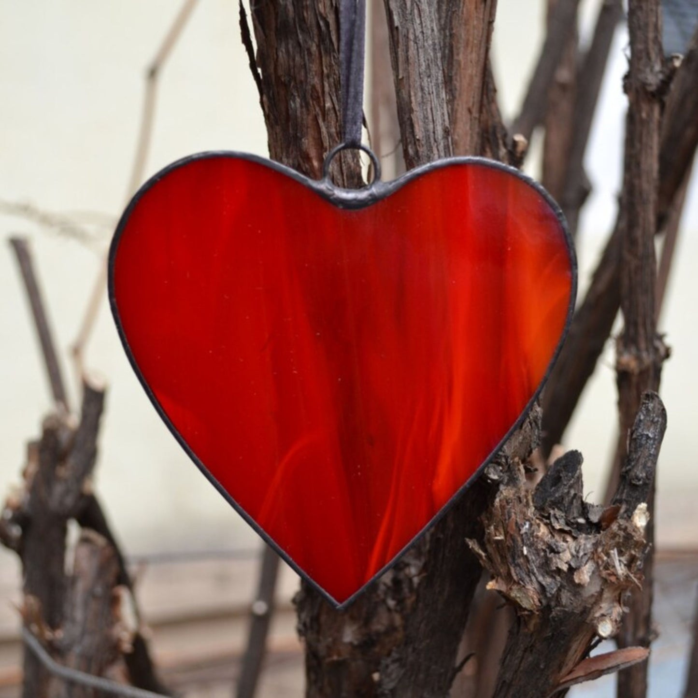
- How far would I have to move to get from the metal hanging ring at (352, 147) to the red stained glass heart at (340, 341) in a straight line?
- 39 mm
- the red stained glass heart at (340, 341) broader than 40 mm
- yes
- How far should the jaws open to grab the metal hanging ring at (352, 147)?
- 11 mm
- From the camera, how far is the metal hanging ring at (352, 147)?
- 277 mm
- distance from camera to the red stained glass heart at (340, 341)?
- 285 mm
